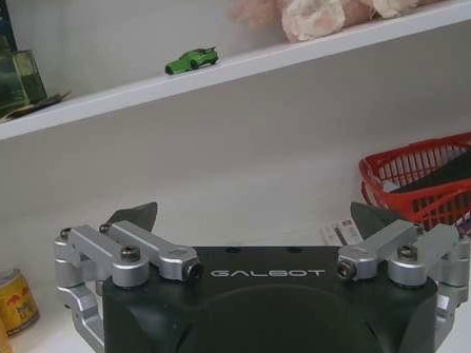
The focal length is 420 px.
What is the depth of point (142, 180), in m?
0.76
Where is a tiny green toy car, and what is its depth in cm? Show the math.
Position in the image: (192, 60)
Edge pixels: (164, 67), (218, 53)
Apparent span = sqrt((218 - 164)**2 + (67 - 53)**2) = 56 px
True span ~ 7.6 cm
Distance from the camera = focal length * true span / apparent span = 420 * 7.6 / 56 = 57.0 cm
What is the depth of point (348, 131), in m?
0.72
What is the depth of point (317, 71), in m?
0.70
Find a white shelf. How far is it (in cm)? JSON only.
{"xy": [242, 67], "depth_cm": 46.8}
